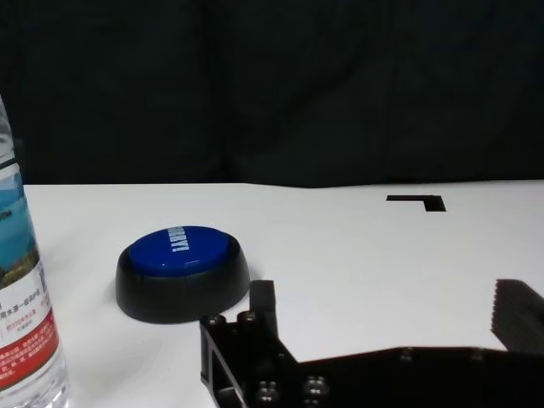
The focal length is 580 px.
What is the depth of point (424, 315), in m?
0.336
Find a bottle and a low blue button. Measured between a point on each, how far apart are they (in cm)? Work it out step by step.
Bottle: at (0, 370), depth ≈ 23.7 cm
Low blue button: at (179, 251), depth ≈ 35.4 cm
Offset in the image plane ≈ 7.1 cm
Depth offset = 35.4 - 23.7 = 11.7 cm
Distance = √(offset in the image plane² + depth offset²) = √(7.1² + 11.7²) = 13.7 cm
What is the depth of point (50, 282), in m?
0.413
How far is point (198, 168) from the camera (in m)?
0.620
